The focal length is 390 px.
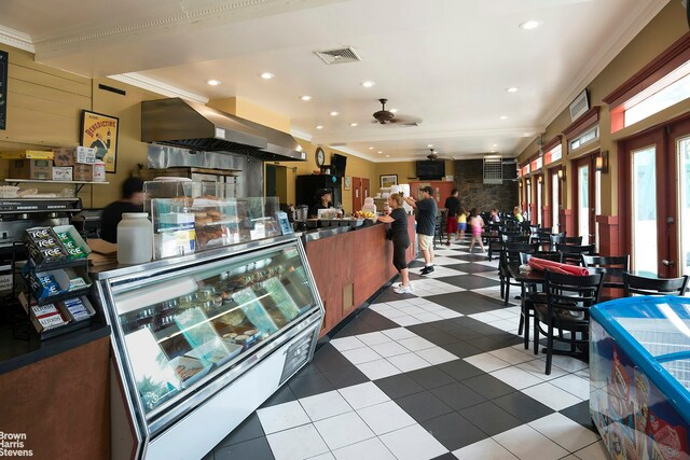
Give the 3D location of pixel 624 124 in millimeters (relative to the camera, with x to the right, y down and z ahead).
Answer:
(3504, -1323, 4852)

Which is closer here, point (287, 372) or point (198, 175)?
point (287, 372)

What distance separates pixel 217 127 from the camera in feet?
16.0

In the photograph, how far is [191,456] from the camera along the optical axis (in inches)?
74.3

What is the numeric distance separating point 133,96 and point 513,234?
21.3 ft

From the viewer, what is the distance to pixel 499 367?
3.16 m

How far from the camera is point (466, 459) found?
6.70 ft

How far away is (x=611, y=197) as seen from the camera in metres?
4.96

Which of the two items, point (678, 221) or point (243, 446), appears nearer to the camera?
point (243, 446)

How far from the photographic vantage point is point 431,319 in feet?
14.6

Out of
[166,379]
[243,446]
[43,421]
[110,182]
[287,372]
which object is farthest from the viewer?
[110,182]

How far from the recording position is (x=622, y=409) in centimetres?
170

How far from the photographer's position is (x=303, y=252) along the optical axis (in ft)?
10.6

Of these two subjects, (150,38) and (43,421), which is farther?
(150,38)

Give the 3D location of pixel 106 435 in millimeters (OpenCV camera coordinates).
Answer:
(-951, 820, 1542)

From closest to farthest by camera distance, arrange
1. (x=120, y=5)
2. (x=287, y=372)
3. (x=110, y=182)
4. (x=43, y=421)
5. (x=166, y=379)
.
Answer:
(x=43, y=421) < (x=166, y=379) < (x=287, y=372) < (x=120, y=5) < (x=110, y=182)

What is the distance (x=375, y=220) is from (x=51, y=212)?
158 inches

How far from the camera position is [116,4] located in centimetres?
331

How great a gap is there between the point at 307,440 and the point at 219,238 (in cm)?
129

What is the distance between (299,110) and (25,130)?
14.4 ft

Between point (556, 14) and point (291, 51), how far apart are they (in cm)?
278

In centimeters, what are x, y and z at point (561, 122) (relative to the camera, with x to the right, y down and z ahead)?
(417, -208, 748)

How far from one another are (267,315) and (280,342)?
231 mm
